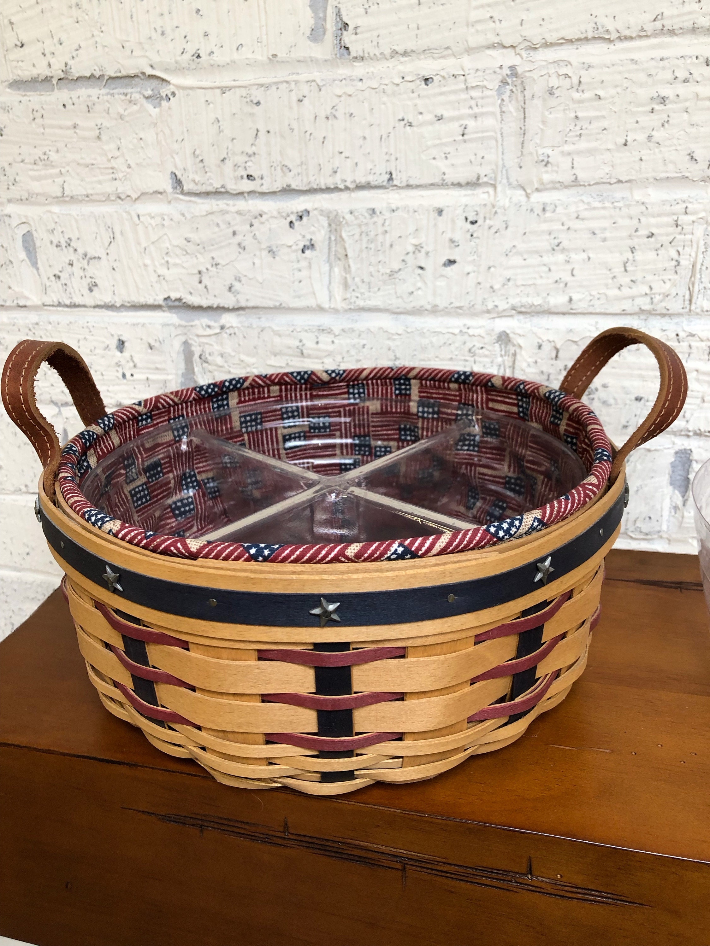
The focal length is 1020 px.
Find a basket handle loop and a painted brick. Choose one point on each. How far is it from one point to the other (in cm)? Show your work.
Basket handle loop: at (665, 391), depth ≈ 45.5 cm
Painted brick: at (337, 131), depth ≈ 59.7 cm
Offset in the image plane ≈ 22.1 cm
Depth offset = 59.7 − 45.5 = 14.2 cm
Distance = √(offset in the image plane² + depth offset²) = √(22.1² + 14.2²) = 26.3 cm
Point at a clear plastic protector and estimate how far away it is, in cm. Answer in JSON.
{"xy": [332, 473], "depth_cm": 59.1}
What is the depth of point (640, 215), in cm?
57.8
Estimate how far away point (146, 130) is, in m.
0.624
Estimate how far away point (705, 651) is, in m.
0.521
